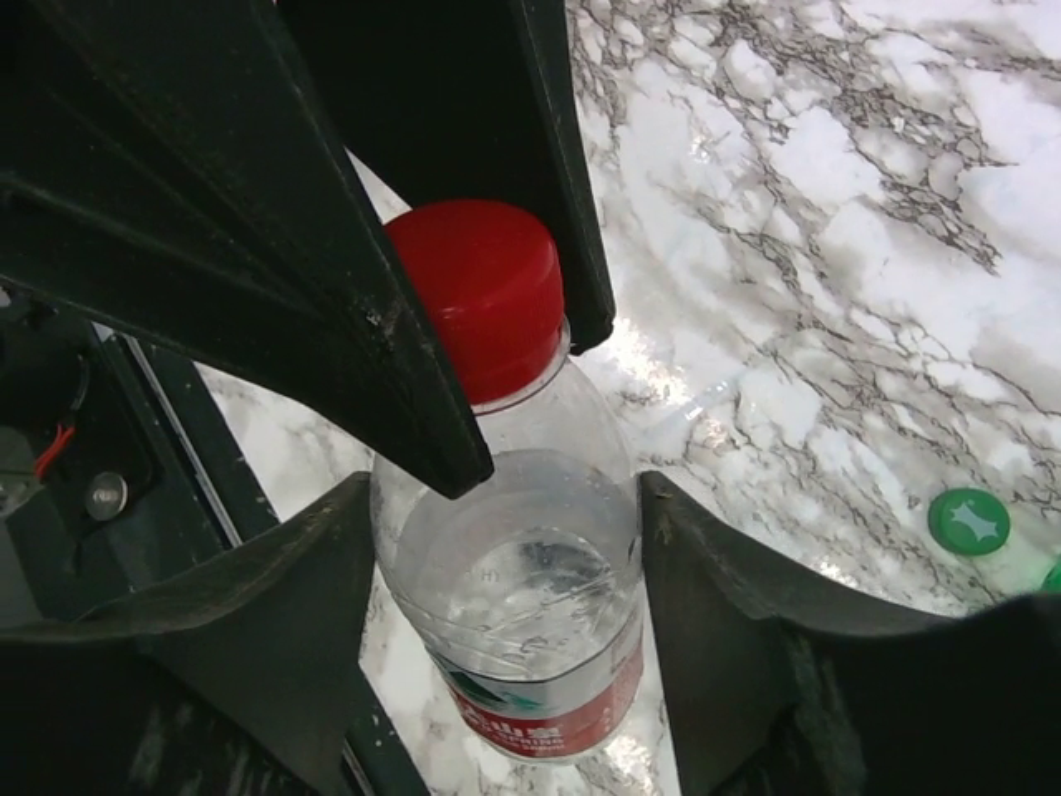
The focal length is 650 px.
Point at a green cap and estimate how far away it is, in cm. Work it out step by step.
Location: (967, 518)
Edges: (969, 490), (969, 554)
Size in pixels = 554 - 490 = 64 px
Real size ≈ 2.8 cm
Distance from the camera = focal length · real size / size in pixels = 650 · 2.8 / 64 = 28.4 cm
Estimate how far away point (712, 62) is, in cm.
36.4
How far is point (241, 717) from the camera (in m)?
0.078
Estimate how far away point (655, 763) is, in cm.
30.3
